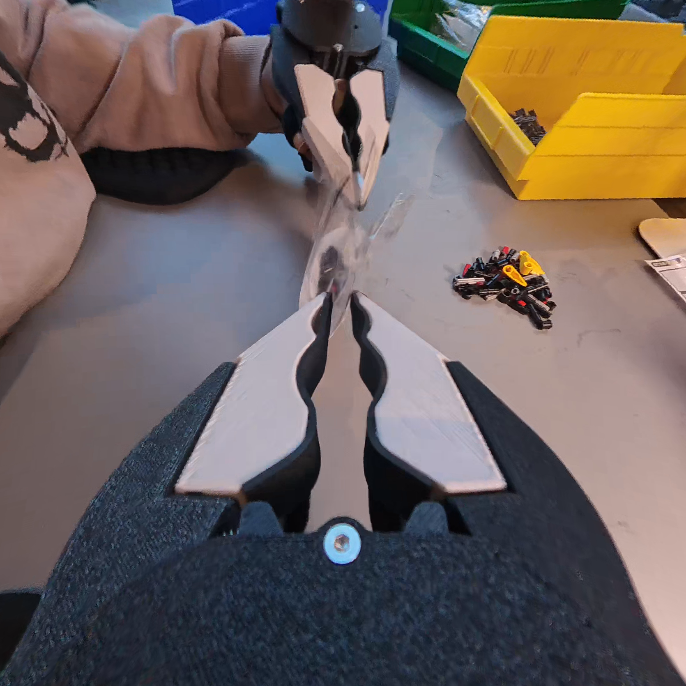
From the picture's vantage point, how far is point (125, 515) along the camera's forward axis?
0.06 m

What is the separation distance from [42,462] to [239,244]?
0.20m

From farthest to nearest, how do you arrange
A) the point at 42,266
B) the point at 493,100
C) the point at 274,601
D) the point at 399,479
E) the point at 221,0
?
the point at 221,0 → the point at 493,100 → the point at 42,266 → the point at 399,479 → the point at 274,601

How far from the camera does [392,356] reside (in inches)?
3.85

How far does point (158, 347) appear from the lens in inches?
8.98

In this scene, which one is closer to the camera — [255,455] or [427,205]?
[255,455]

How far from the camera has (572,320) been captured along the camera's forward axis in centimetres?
25.5

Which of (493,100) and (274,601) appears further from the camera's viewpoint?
(493,100)

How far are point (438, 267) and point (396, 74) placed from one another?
14.5 cm

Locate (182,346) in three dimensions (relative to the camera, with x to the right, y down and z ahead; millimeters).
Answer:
(-110, 2, 229)

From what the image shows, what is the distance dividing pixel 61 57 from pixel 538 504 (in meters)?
0.45

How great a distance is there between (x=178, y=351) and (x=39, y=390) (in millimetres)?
82

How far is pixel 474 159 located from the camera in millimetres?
383

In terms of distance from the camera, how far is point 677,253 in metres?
0.30

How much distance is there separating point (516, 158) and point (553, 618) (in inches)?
14.38

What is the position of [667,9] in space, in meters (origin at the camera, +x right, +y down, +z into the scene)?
(3.661, -3.774, 3.533)

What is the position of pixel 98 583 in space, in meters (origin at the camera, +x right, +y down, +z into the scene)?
(-0.037, 0.036, 0.052)

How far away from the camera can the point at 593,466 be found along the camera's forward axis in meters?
0.20

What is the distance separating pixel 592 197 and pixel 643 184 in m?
0.05

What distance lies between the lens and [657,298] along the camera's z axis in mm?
272

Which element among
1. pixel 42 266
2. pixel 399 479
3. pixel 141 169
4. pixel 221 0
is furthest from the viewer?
pixel 221 0

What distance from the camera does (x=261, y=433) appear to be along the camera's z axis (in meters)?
0.07

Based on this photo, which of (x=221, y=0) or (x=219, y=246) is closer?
(x=219, y=246)
